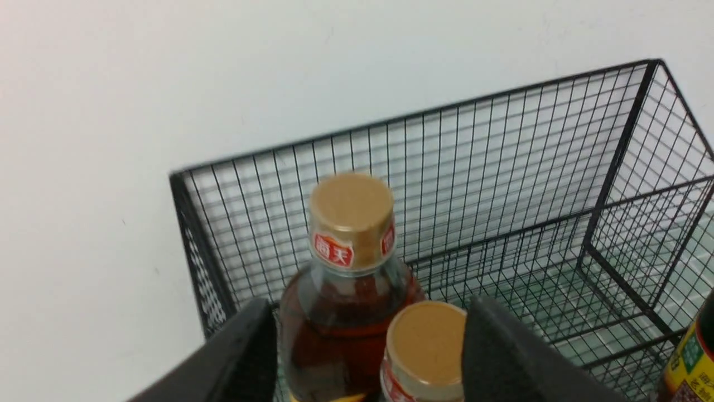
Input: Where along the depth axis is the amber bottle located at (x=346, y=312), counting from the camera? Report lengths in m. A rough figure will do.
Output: Approx. 0.22 metres
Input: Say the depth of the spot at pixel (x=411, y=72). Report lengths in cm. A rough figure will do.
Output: Approx. 32 centimetres
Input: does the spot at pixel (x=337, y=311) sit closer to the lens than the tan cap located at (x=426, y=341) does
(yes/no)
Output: No
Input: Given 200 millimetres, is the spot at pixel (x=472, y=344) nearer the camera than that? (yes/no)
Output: Yes
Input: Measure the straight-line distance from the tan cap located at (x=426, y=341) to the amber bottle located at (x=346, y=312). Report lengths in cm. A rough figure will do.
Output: Approx. 5 centimetres
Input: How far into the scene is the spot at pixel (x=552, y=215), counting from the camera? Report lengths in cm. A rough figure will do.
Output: Approx. 48 centimetres
